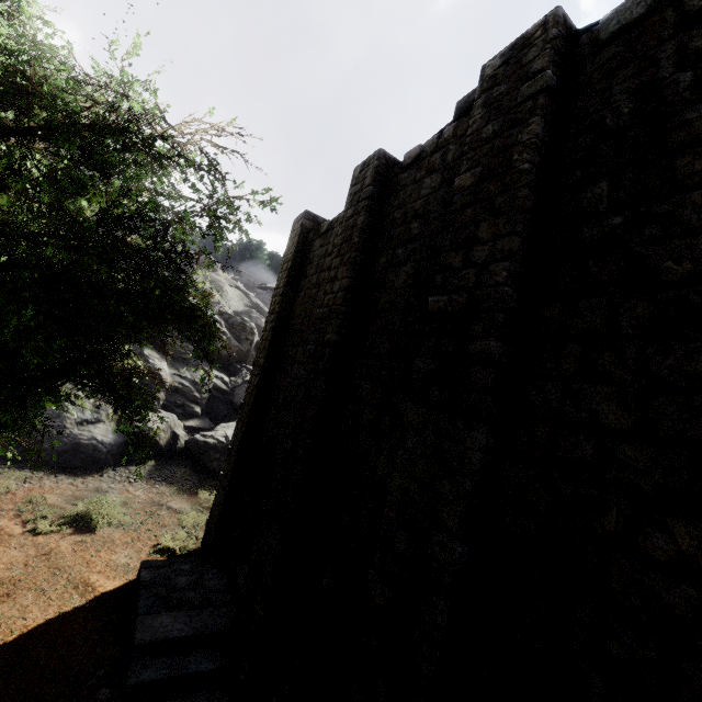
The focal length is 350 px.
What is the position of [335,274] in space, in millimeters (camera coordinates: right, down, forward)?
(-395, -1894, 8719)

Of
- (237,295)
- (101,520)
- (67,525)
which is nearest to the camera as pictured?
(67,525)

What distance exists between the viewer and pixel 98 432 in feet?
53.2

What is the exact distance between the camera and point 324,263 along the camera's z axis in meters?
10.7

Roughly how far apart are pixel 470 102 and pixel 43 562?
15.2 meters

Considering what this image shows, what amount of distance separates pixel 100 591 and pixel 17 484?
6.70 meters

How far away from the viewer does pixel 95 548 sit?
10812mm

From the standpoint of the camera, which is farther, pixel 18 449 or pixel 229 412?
pixel 229 412

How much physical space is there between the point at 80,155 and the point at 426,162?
5.88m

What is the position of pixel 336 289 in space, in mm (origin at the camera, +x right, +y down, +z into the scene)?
(-356, -1488, 8430)

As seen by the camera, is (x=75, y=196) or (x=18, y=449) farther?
(x=18, y=449)

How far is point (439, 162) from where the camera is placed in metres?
6.83

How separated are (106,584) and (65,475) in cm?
706

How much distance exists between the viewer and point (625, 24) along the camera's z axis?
4.21 m

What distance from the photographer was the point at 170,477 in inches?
659

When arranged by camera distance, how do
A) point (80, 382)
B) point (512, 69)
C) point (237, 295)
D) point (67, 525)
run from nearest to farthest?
point (80, 382) → point (512, 69) → point (67, 525) → point (237, 295)

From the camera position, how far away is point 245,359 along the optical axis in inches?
1141

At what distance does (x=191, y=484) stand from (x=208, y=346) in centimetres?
1266

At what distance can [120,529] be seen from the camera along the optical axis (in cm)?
1209

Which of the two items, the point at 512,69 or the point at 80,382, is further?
the point at 512,69

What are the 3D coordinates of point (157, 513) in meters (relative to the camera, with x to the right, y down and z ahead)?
(-7.54, 6.34, 13.66)

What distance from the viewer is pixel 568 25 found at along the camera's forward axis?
4816 millimetres

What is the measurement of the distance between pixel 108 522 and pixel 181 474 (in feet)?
16.5
